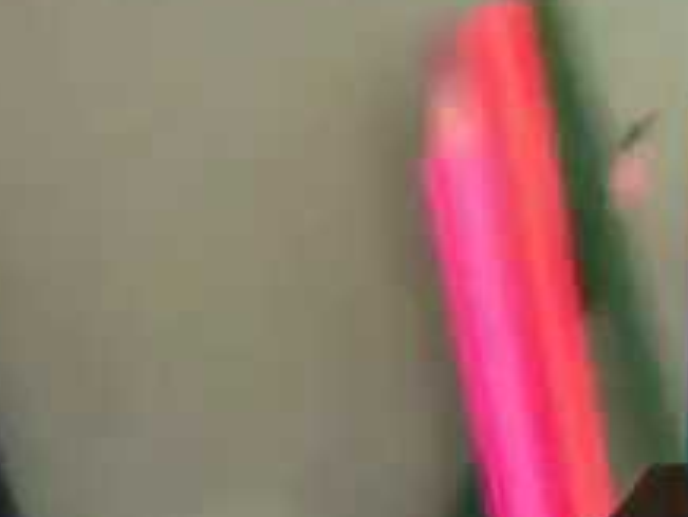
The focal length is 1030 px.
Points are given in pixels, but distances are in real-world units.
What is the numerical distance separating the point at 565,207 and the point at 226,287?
0.047 metres

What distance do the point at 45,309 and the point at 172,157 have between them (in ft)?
0.076

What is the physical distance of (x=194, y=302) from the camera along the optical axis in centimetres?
13.7

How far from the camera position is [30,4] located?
133 mm

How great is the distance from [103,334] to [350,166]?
0.037 metres

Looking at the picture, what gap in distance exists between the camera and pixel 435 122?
143 mm

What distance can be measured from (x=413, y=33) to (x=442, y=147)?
22 millimetres

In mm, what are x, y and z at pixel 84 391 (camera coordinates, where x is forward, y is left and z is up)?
(134, 30, -16)

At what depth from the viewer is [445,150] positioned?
12.8 cm

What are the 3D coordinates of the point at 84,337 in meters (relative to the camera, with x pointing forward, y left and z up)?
(0.134, 0.030, -0.010)

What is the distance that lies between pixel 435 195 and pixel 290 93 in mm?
24

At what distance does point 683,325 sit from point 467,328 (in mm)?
41

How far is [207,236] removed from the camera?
137mm

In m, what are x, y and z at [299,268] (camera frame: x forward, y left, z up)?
(0.139, 0.005, -0.001)

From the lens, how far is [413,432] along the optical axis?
0.142 m

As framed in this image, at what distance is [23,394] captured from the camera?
133mm

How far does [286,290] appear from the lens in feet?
0.456

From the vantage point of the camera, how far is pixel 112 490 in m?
0.135
